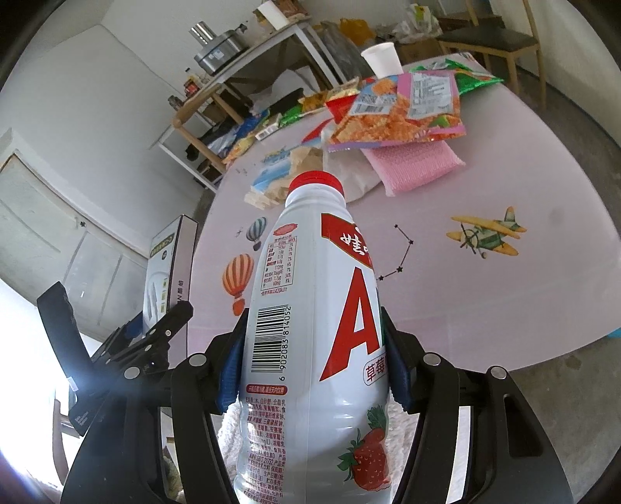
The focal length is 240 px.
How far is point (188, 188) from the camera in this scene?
6.506 feet

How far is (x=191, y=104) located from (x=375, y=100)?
950 millimetres

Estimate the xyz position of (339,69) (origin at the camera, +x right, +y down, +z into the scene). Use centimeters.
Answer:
(15.0, -124.8, 124.6)

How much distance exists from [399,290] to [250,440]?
0.153m

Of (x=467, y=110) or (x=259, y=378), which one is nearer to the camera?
(x=259, y=378)

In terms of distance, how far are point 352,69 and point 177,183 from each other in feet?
5.831

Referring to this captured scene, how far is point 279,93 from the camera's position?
4.513 ft

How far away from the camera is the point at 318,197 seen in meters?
0.126

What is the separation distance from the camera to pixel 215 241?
400 millimetres

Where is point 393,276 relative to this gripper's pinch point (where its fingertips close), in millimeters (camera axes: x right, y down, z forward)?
(63, -18, 63)

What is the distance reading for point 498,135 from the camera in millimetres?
190

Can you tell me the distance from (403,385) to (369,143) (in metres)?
0.212

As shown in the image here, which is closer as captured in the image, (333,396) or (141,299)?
(333,396)

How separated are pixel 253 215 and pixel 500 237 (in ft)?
1.099

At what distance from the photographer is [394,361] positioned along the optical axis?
0.080m

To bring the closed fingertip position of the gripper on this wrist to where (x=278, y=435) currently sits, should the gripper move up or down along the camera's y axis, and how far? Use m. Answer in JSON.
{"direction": "down", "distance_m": 0.028}

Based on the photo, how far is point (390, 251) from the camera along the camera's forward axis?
0.677 ft

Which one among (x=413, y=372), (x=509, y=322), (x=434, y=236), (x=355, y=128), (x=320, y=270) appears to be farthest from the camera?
(x=355, y=128)

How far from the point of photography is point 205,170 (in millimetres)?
1897

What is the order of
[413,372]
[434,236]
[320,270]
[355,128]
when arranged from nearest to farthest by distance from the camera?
[413,372], [320,270], [434,236], [355,128]

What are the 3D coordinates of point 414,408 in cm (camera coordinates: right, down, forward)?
(3.2, 5.1, 6.1)

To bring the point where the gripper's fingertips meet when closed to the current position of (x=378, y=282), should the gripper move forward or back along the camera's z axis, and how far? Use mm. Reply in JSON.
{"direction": "forward", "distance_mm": 69}

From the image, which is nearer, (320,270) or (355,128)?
(320,270)

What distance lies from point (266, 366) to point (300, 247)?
0.052 meters

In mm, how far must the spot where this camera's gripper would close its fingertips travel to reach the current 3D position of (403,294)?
85

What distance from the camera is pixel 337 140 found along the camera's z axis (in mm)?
232

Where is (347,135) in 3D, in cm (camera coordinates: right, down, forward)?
(3.2, -12.6, 22.7)
